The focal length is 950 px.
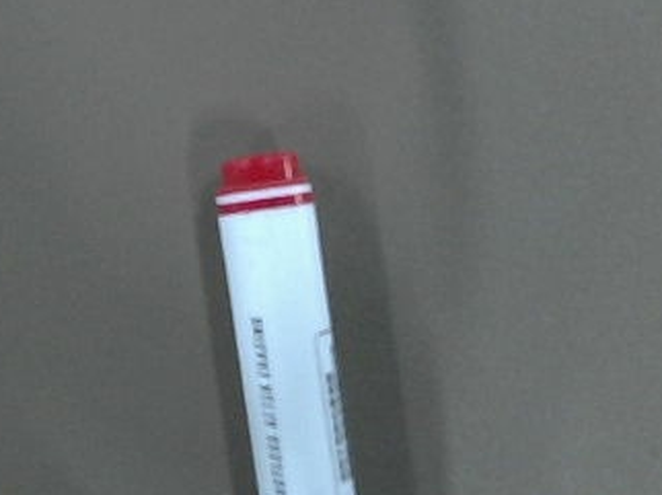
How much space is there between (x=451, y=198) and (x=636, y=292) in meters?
0.034

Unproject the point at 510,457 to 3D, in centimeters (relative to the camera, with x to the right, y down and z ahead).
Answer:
(2.9, 3.4, 16.5)

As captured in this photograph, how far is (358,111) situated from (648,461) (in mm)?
75

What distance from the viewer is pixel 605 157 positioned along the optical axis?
0.536 ft

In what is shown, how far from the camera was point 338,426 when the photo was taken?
0.152 m

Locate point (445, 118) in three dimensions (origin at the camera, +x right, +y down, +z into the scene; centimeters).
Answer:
(1.9, -2.2, 16.1)

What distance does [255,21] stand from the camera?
0.516ft

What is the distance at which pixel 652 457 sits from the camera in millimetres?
167

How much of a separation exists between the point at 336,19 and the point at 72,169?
5.1 centimetres

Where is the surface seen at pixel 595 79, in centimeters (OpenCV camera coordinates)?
(4.4, -2.8, 16.2)

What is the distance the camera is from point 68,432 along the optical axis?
0.524ft

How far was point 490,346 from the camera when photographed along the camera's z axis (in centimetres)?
16.4

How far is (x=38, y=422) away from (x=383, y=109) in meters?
0.078

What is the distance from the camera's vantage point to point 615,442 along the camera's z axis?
0.166 m

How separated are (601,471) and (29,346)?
9.7cm

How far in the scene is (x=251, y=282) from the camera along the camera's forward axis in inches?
5.84

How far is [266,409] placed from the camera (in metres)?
0.150

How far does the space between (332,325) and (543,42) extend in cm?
5.9
